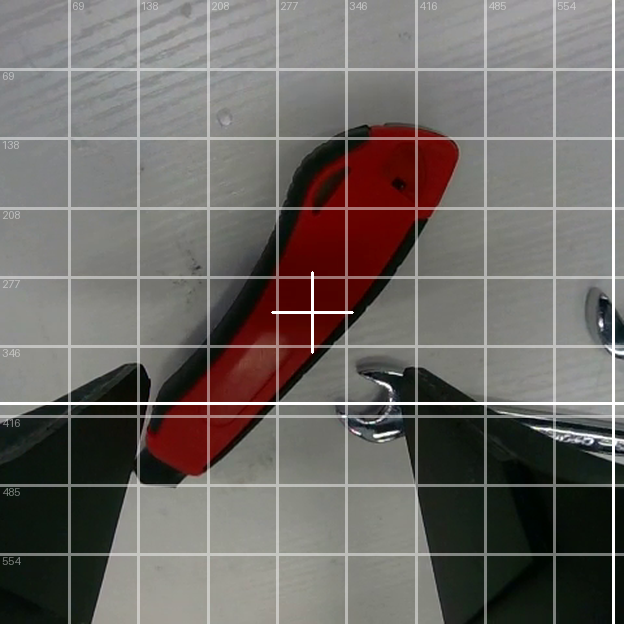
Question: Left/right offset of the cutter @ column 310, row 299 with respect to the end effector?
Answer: right: 1.1 cm

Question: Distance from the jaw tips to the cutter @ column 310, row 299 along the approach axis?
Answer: approximately 1.7 cm

